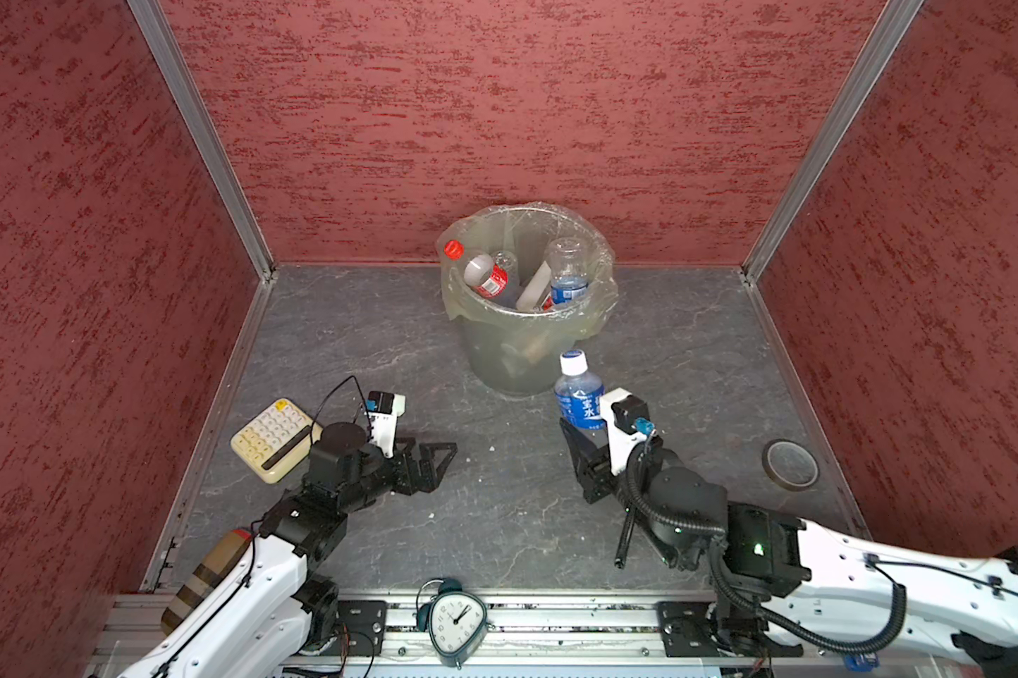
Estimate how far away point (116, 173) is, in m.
0.780
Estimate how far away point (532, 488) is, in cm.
90.1
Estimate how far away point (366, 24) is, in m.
0.841
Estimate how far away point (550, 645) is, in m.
0.751
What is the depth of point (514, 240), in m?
0.979
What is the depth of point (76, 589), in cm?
71.2
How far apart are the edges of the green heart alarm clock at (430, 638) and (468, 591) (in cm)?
7.8
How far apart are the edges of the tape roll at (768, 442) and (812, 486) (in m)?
0.098
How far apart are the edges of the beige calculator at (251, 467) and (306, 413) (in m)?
0.128
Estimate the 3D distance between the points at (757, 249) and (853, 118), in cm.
33.9
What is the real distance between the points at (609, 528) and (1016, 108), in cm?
80.7
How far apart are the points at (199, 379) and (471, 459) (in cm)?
56.2
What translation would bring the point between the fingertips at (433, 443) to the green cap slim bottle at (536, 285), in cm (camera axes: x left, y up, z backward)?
-17.7, 26.3, -12.8
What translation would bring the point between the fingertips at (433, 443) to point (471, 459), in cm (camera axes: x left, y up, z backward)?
-5.8, -5.6, -11.1
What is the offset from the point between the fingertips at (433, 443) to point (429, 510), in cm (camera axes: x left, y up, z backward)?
1.3, -12.7, -5.1
